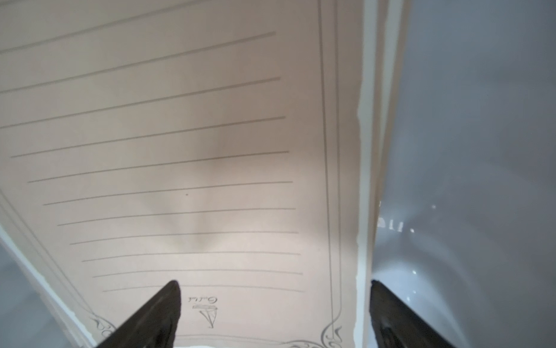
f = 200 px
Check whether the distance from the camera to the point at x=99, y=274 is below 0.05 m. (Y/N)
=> N
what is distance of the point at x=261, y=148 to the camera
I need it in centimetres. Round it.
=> The point at x=261, y=148 sits about 8 cm away.
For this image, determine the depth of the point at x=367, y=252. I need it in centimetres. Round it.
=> About 9 cm from the camera.
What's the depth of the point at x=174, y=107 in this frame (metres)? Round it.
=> Roughly 0.07 m from the viewpoint.
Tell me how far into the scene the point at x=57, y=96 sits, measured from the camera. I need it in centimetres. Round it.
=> Depth: 8 cm.
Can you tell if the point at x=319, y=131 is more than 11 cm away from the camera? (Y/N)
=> N
